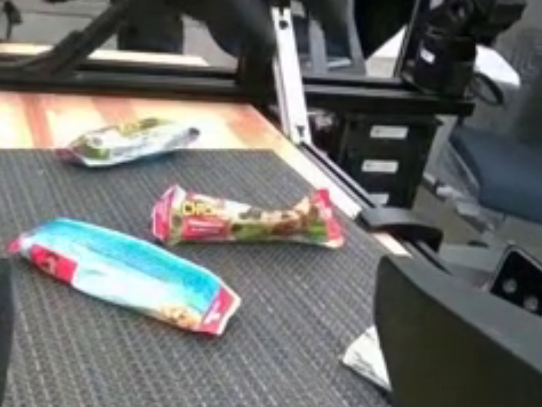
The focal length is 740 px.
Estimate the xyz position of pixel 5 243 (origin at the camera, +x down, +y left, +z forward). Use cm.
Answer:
(2.6, 16.8, 45.1)

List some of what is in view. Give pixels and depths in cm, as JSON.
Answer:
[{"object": "blue bar", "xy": [124, 273], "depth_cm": 41.9}]

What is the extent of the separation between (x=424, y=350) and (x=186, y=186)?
49.9cm

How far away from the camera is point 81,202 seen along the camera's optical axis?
0.53 meters

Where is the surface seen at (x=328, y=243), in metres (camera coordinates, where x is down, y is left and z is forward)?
(0.027, -0.037, 0.532)

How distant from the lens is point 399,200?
94.9 cm

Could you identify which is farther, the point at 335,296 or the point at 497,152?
the point at 497,152

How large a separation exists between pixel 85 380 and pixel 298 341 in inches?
4.97

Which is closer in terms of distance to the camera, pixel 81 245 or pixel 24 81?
pixel 81 245

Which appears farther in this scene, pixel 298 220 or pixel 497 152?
pixel 497 152

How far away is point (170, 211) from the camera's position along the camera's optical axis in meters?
0.49

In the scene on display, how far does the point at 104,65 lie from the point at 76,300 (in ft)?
1.37

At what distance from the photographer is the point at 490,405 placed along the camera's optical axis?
3.34 inches

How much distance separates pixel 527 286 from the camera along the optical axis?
46.9 centimetres

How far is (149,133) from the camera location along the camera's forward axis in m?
0.60

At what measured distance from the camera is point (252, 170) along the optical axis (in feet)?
2.12

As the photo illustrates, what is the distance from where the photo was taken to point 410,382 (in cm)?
10.1

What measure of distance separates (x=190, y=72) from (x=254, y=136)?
14.6cm
